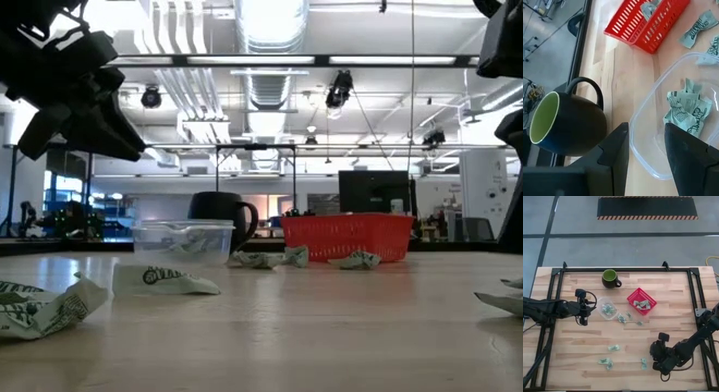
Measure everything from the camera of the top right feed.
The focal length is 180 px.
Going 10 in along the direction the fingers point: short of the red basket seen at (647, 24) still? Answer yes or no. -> no
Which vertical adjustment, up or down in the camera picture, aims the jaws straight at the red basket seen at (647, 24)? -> up
